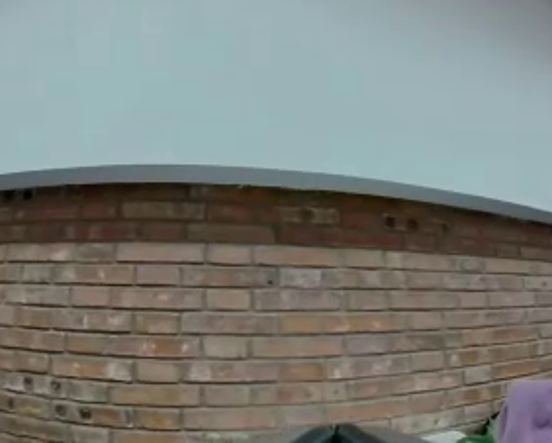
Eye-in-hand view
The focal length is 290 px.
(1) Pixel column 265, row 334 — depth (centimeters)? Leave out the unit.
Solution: 68.3
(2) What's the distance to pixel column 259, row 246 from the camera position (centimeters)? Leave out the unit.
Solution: 76.1
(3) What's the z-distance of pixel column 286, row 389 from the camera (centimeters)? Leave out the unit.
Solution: 63.6
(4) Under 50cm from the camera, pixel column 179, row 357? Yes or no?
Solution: no
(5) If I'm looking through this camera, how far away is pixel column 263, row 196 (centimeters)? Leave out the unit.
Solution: 80.9
